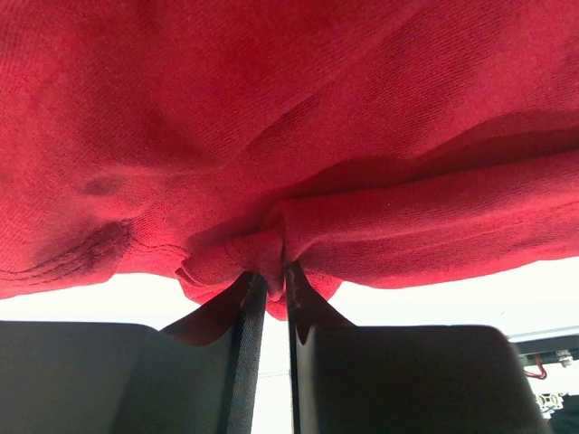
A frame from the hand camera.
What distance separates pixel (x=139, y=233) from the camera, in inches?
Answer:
4.8 inches
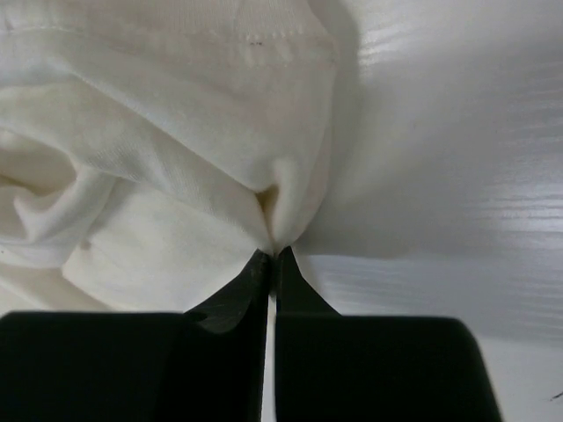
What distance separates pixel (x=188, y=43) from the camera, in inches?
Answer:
4.7 inches
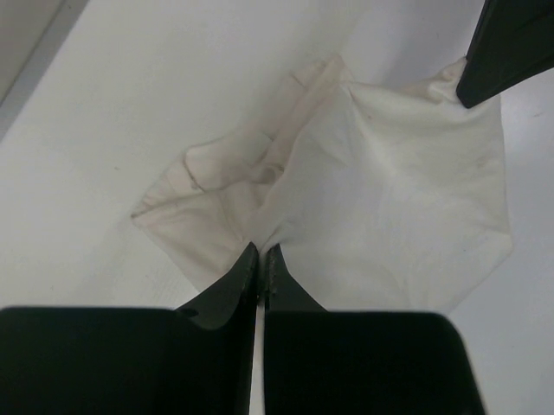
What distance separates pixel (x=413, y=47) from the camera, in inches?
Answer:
13.5 inches
